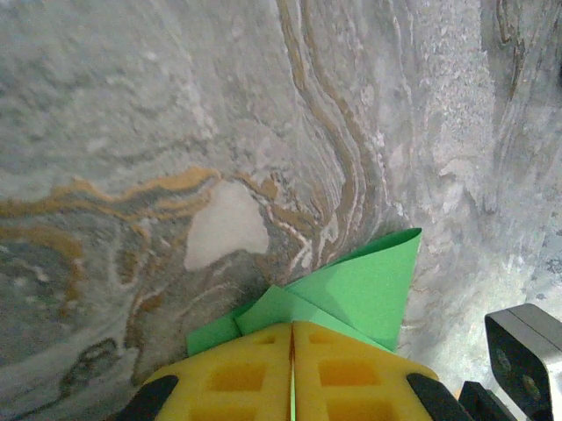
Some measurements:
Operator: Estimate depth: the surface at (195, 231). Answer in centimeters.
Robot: About 6.5 cm.
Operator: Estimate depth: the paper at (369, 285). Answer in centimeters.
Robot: About 11.7 cm.
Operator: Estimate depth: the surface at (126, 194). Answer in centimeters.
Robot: About 5.4 cm.
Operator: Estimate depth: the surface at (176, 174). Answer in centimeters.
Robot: About 6.0 cm.
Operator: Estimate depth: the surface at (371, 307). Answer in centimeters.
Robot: About 12.3 cm.
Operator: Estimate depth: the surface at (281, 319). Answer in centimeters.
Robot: About 8.8 cm.
